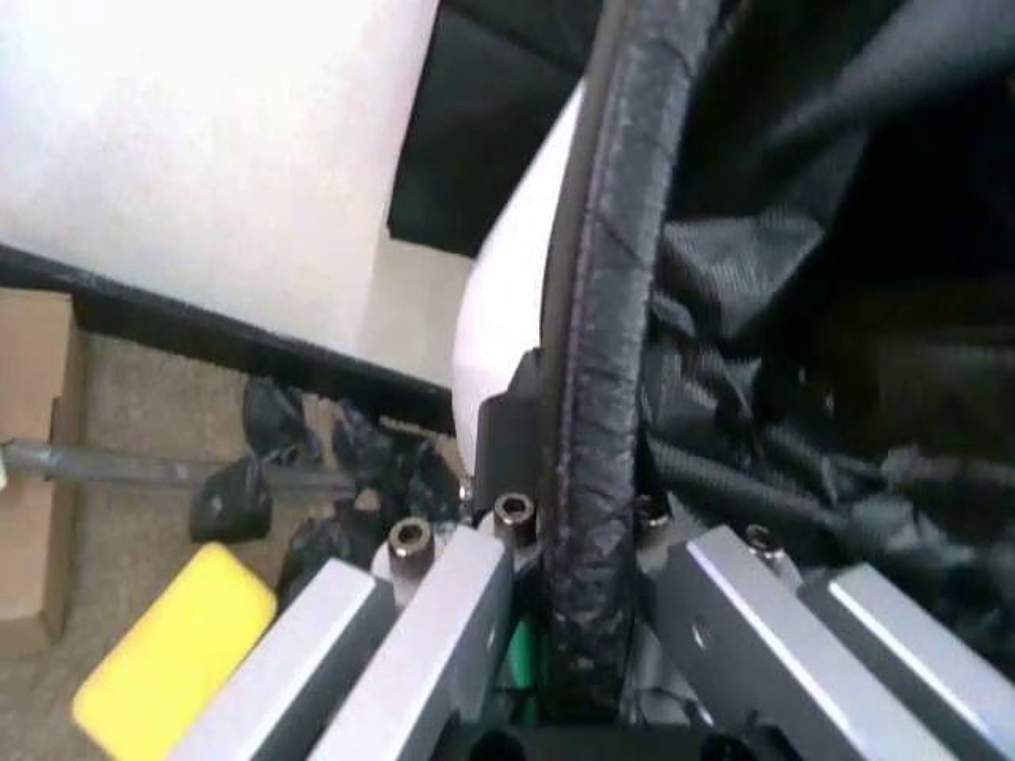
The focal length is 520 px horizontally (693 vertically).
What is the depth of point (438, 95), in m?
0.304
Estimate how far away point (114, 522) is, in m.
0.393
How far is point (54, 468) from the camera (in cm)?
34.0
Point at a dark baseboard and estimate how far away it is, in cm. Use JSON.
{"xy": [114, 309], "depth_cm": 43.2}
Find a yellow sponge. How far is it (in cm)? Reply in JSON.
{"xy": [138, 701], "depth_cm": 33.5}
